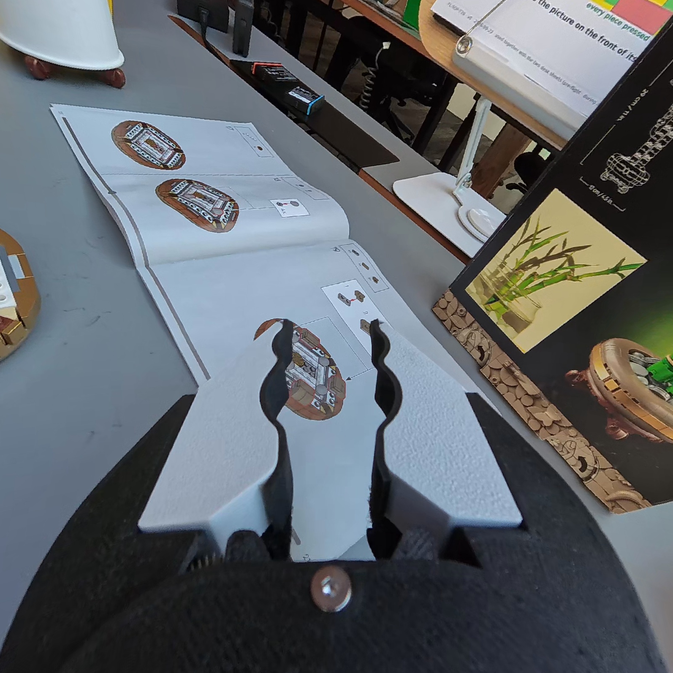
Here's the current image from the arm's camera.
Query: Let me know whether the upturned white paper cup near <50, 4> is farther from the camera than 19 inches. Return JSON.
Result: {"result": false}
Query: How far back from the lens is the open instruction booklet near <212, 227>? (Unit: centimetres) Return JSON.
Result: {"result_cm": 23.5}
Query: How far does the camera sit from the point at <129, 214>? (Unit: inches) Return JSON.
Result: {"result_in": 8.4}
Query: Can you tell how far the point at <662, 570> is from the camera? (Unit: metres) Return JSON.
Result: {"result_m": 0.209}
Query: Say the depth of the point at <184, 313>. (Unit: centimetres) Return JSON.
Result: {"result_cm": 20.2}
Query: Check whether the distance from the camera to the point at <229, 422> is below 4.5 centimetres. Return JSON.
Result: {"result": false}
